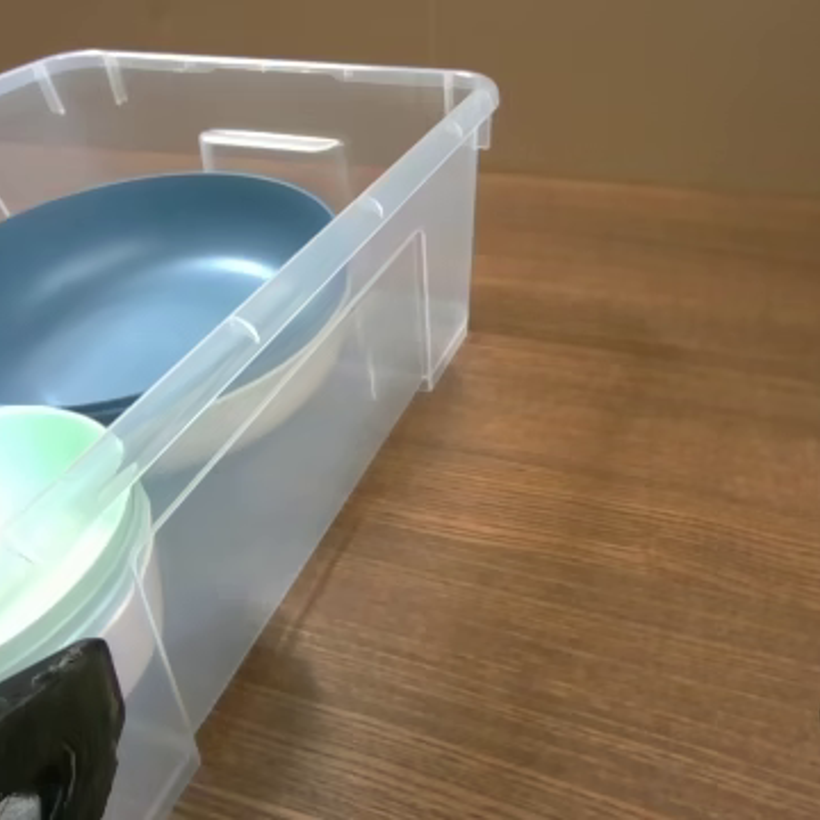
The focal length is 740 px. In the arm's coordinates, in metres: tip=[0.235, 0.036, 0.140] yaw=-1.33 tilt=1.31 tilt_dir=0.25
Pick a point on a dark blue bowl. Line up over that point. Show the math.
Dark blue bowl: pixel (51, 317)
Where the gripper would land: below the image
Gap right in the image ≈ -0.242 m
Gap up in the image ≈ 0.282 m
Image right, in the arm's axes = (cos(yaw), sin(yaw)) = (cos(-1.33), sin(-1.33)) = (0.238, -0.971)
Image up, in the arm's axes = (-sin(yaw), cos(yaw)) = (0.971, 0.238)
Move = gap right × image right + gap up × image up = -0.242 × (0.238, -0.971) + 0.282 × (0.971, 0.238) = (0.216, 0.302) m
Goal = tip + move = (0.235, 0.036) + (0.216, 0.302) = (0.451, 0.338) m
Distance to move = √(0.216² + 0.302²) = 0.371 m
Already lined up (within 0.02 m)? 0.371 ≥ 0.02, so no
